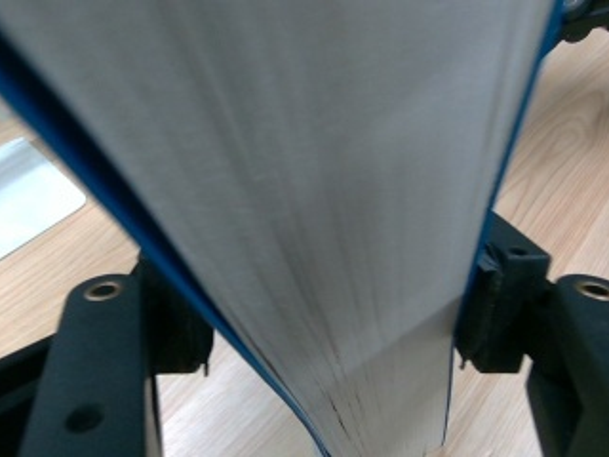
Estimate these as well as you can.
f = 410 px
> What distance is there between the spot at x=471, y=419 and the book at x=292, y=191, in inches? Reply in plain English.
My estimate is 5.7 inches.
> In terms of depth, which comes first from the camera: the spot at x=596, y=31 or the book at x=292, y=191? Reply in plain English.
The book at x=292, y=191 is closer.
> The spot at x=471, y=419 or the spot at x=27, y=185: which one is nearer the camera? Reply in plain English.
The spot at x=471, y=419 is in front.
> What's the z-distance of the spot at x=115, y=311 from the camera, in inches? Reply in plain English.
It's about 2.7 inches away.
> Depth estimate for the spot at x=554, y=223, please. Use inches. Reply in plain English.
Close to 8.3 inches.
> Give me the range from the camera to the spot at x=170, y=366. Use inches. Reply in plain English.
The camera is 3.3 inches from the spot at x=170, y=366.
> So how far away from us is the spot at x=10, y=195 in this picture, in inches? Reply in plain English.
Depth: 11.4 inches.
> Estimate the true distance between the spot at x=10, y=195 and the spot at x=27, y=185. Use inches. Reply in plain English.
About 0.5 inches apart.
